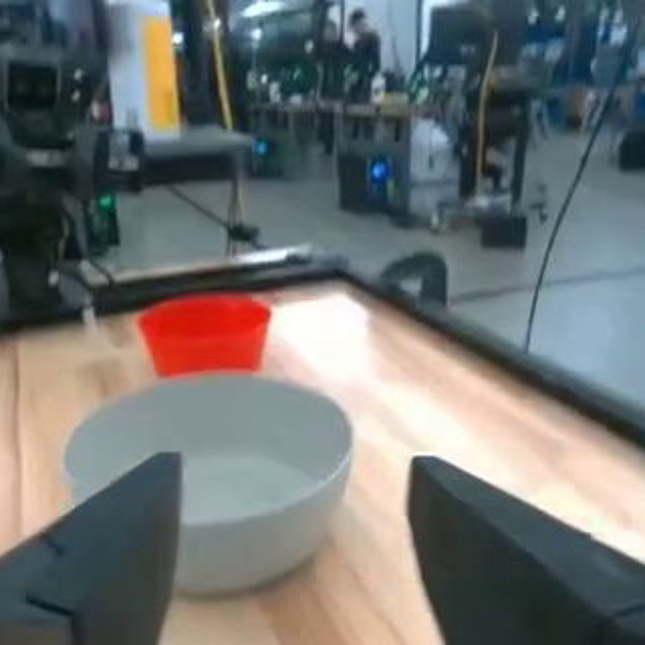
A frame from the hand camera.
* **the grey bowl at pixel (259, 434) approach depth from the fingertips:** 29.1 centimetres
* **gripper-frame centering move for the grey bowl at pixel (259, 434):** left by 0.5 centimetres; down by 13.7 centimetres
